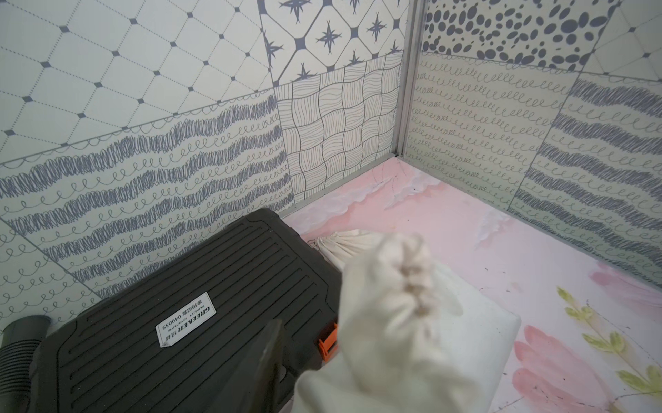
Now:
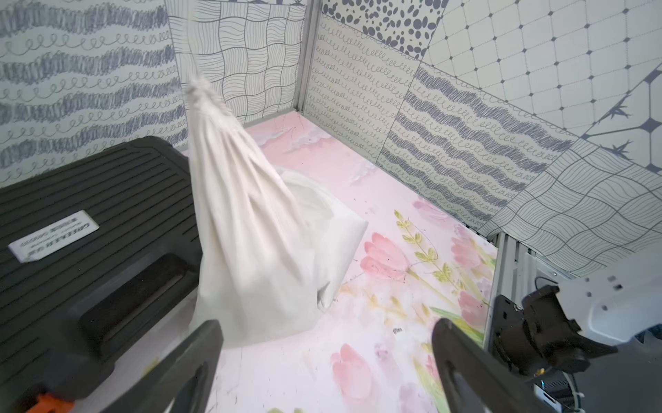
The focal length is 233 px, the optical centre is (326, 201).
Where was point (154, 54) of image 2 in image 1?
[266, 136]
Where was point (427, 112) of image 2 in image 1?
[600, 138]
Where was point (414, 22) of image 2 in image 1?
[564, 25]
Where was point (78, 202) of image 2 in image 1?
[204, 282]
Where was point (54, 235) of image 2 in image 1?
[185, 318]
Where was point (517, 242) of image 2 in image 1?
out of view
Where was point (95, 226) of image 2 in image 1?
[213, 310]
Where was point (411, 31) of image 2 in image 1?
[557, 38]
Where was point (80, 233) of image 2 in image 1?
[203, 318]
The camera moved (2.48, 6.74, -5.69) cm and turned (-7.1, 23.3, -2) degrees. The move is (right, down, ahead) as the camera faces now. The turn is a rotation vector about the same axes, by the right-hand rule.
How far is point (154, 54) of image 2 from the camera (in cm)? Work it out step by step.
In image 1: (266, 136)
Lens distortion: small, but non-square pixels can throw off triangulation
Depth ≈ 42.4 cm
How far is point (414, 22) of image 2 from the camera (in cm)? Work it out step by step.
In image 1: (564, 25)
Lens distortion: small, but non-square pixels can throw off triangulation
Depth ≈ 53.5 cm
